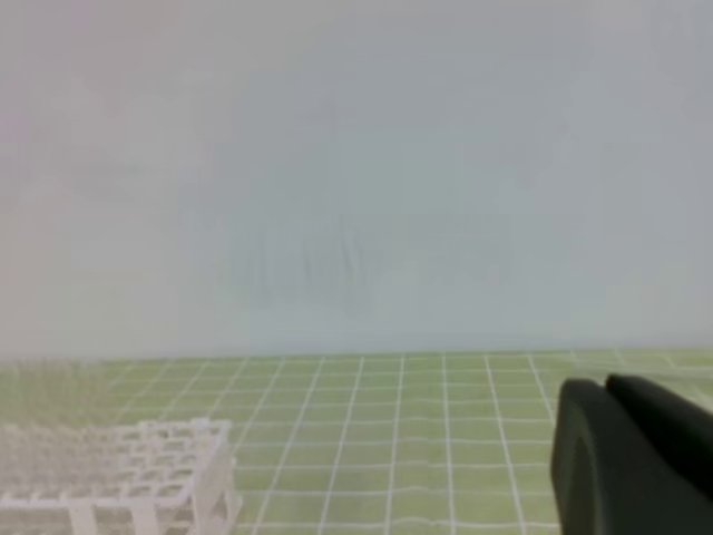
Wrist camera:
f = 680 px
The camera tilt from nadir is 77°.
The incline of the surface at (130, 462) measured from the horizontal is 3°.
